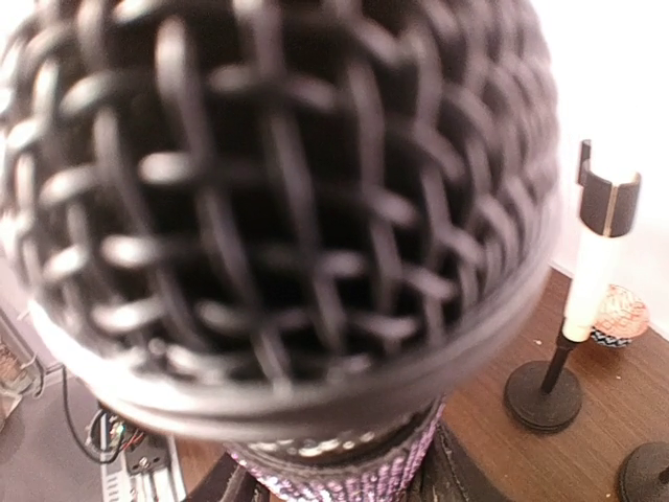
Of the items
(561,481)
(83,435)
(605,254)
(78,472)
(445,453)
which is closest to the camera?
(445,453)

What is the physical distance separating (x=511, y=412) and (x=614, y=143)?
0.342 m

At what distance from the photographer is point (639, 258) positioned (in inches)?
17.38

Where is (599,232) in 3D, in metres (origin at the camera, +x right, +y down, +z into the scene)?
(0.176, -0.011, 0.196)

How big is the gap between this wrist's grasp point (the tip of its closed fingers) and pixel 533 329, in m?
0.495

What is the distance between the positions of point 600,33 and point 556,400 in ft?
1.717

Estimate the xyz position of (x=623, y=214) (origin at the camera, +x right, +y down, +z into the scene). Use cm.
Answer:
(18.7, -2.2, 18.1)

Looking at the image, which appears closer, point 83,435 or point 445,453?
point 445,453

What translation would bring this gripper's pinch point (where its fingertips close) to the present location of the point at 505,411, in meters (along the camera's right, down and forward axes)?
(0.208, 0.151, 0.290)

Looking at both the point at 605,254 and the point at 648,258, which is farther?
the point at 648,258

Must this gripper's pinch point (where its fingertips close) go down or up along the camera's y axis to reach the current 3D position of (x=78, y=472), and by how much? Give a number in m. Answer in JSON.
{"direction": "down", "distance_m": 0.276}

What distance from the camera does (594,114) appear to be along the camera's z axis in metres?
0.436

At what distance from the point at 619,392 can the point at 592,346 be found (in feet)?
0.295

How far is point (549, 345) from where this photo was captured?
44.9 centimetres

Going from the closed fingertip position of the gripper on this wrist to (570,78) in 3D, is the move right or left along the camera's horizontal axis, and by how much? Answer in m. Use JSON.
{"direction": "right", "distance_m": 0.374}

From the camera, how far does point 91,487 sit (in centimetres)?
33.2

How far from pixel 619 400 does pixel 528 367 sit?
0.481ft

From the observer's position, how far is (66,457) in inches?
14.55

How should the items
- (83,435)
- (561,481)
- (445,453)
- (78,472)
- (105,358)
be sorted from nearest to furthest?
(105,358), (445,453), (561,481), (78,472), (83,435)

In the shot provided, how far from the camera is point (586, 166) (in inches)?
7.82

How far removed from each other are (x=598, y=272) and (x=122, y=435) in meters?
0.604

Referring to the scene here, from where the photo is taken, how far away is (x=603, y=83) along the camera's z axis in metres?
0.397

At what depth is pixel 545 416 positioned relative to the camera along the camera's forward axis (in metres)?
0.346

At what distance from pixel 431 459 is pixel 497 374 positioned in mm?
438

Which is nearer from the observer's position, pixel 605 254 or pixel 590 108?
pixel 605 254

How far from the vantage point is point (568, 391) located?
1.188 ft

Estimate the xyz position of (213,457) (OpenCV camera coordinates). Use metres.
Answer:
(-0.163, 0.270, 0.385)
